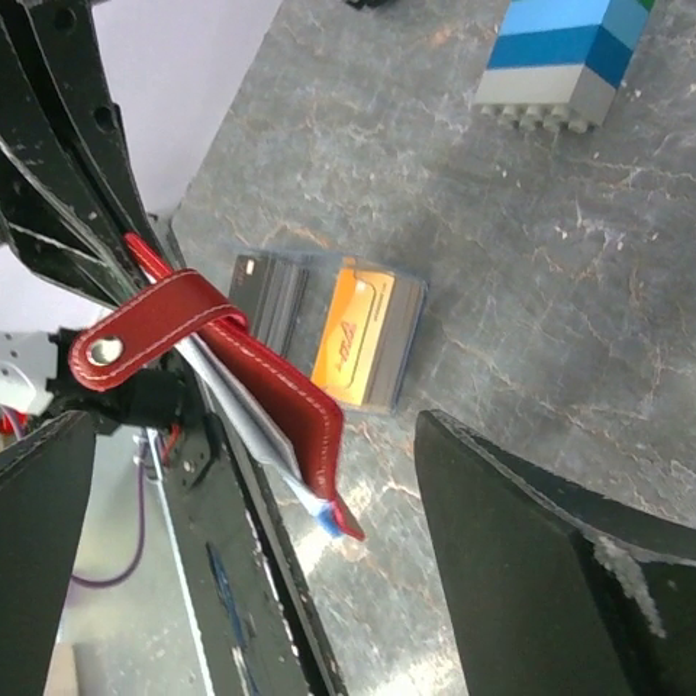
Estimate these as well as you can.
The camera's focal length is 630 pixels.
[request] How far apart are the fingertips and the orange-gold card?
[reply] 26.6 centimeters
